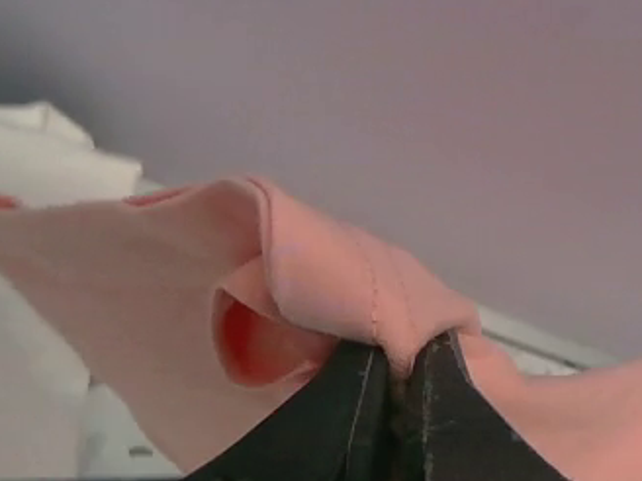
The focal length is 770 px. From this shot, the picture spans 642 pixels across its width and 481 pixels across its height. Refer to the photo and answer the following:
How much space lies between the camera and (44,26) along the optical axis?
1.489 ft

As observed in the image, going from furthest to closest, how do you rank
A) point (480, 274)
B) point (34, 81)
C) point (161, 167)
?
point (480, 274), point (161, 167), point (34, 81)

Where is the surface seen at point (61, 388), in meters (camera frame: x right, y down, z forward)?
(-0.139, 0.080, 0.446)

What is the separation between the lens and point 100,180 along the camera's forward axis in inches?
19.21

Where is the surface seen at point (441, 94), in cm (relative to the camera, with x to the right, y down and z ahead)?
(6.8, -8.3, 42.7)

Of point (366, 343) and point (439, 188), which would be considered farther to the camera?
point (439, 188)

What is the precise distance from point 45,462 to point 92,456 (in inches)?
2.15

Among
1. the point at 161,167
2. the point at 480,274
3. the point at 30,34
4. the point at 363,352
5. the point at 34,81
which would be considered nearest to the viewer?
the point at 363,352

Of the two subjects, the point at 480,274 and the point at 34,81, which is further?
the point at 480,274

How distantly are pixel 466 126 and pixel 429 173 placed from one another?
56 millimetres

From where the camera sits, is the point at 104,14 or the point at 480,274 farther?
the point at 480,274

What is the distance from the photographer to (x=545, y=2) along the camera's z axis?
0.353 metres

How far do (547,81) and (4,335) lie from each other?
0.317 m

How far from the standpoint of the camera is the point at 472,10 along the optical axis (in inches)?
14.53

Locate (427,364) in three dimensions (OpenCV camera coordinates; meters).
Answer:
(0.016, 0.018, 0.111)

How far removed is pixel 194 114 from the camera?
1.625ft

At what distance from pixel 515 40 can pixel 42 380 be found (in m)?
0.309

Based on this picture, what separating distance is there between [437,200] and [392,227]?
53 millimetres

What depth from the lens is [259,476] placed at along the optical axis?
7.5 centimetres

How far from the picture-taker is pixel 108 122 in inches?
20.56

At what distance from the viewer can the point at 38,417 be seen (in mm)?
434

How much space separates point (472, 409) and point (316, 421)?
0.062 feet

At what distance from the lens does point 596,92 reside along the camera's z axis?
0.397 metres
